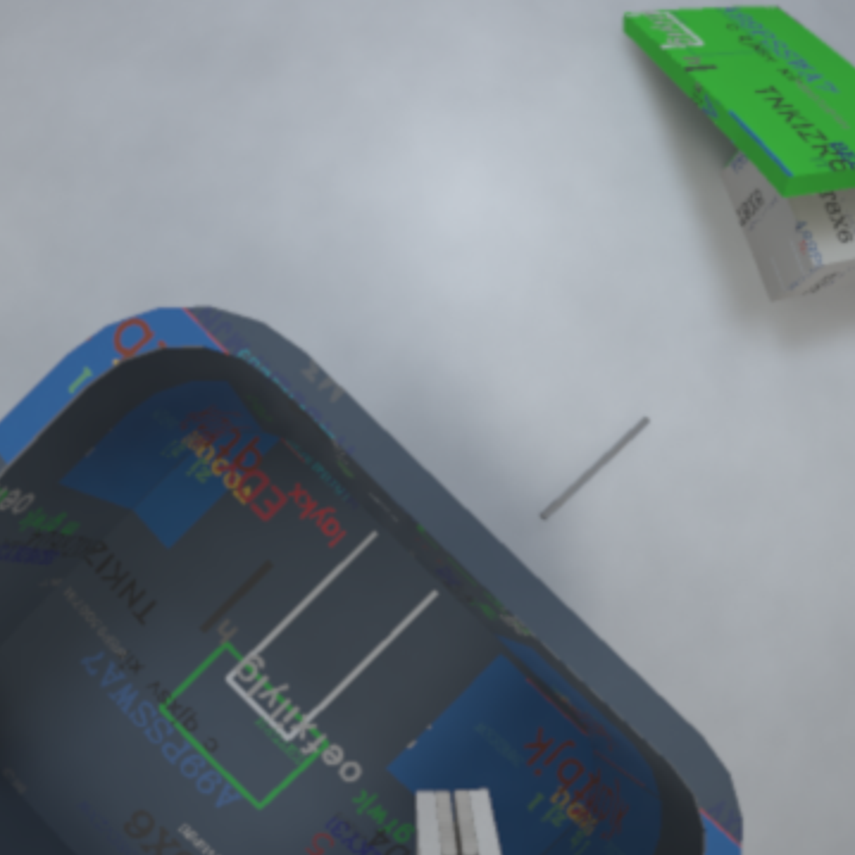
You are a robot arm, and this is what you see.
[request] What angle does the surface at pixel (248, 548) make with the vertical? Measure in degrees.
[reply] 90°.
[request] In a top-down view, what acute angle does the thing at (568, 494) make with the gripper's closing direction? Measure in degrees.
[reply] 40°.
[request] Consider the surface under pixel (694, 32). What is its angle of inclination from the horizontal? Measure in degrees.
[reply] 25°.
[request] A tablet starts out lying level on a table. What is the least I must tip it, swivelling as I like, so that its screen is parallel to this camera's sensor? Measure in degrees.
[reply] 12°.
